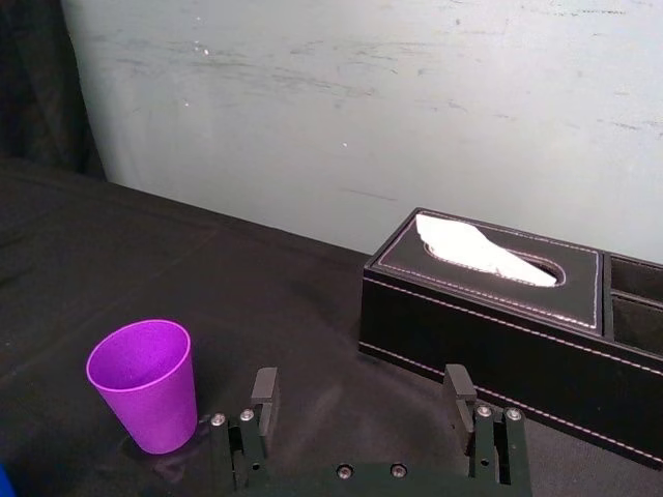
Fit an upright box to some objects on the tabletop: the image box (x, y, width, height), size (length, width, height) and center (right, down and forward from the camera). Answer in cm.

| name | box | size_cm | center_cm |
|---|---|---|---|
| purple plastic cup | [86, 319, 111, 135] | [6.5, 6.2, 8.3] | [-12.7, 10.3, 28.9] |

